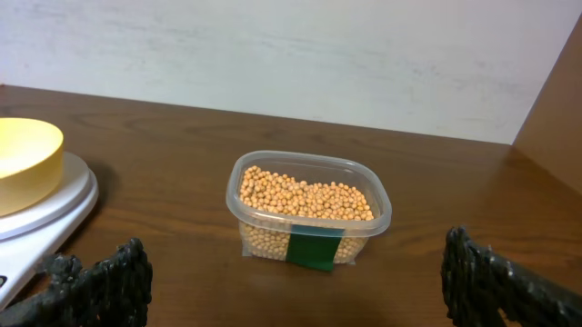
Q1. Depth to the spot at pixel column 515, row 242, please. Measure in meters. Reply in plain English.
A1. 0.383 m from the camera.

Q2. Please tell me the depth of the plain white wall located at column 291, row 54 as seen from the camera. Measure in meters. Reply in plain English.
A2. It's 0.568 m away.

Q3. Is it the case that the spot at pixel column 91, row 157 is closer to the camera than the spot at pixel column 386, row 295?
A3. No

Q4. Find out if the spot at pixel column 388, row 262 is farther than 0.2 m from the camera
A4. Yes

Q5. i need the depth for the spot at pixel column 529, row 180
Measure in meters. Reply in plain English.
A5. I'd estimate 0.548 m.

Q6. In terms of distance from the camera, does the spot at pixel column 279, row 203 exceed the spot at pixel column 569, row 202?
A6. No

